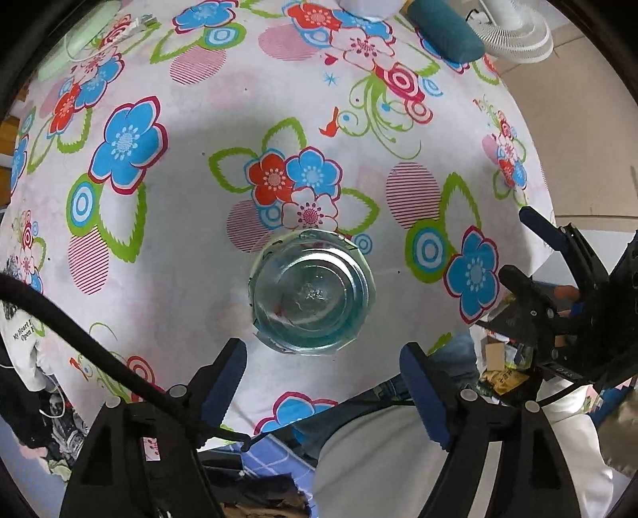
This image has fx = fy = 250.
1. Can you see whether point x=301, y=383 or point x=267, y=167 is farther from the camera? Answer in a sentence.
Point x=301, y=383, it's more distant.
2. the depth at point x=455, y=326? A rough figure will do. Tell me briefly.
Around 214 mm.
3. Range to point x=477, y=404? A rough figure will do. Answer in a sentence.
That's 67 mm.
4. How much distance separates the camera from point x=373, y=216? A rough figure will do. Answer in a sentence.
It's about 184 mm away.
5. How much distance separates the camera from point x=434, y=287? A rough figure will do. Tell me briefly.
Looks like 203 mm.
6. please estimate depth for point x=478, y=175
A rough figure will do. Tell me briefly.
201 mm, roughly.
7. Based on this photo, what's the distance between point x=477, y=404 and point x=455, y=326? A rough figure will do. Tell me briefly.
About 167 mm.
